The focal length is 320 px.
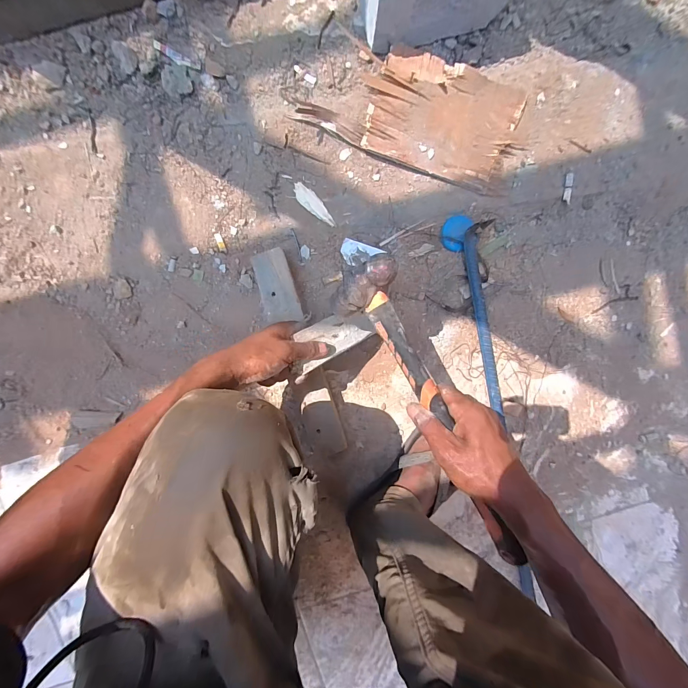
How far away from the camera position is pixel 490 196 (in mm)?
480

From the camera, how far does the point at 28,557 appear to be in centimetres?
22.4

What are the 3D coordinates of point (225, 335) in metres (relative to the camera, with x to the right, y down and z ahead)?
(-0.192, -0.013, 0.512)

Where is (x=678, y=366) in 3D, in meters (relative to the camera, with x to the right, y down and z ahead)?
(0.563, 0.038, 0.531)

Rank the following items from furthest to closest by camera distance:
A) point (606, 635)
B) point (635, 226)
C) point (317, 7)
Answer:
1. point (635, 226)
2. point (317, 7)
3. point (606, 635)

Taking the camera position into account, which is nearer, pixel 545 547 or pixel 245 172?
pixel 545 547

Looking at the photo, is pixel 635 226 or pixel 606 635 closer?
pixel 606 635

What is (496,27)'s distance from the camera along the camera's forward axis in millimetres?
465

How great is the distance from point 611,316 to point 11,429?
0.990 m

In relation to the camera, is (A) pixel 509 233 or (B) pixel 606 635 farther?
(A) pixel 509 233

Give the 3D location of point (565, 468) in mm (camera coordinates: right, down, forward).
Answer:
(383, 215, 548)

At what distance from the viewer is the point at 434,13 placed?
17.11 inches

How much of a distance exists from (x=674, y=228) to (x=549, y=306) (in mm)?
227

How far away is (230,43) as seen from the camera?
0.464 m

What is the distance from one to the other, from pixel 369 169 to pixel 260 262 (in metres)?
0.217

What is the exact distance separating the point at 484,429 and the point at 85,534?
0.354 metres

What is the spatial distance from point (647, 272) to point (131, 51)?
2.847ft

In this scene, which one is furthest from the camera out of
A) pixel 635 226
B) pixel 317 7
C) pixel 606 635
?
pixel 635 226

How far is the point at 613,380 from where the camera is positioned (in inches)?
20.94

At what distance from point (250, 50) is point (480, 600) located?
713 millimetres

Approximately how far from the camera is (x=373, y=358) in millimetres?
521

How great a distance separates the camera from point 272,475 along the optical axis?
9.75 inches

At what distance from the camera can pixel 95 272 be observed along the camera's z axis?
0.495 meters
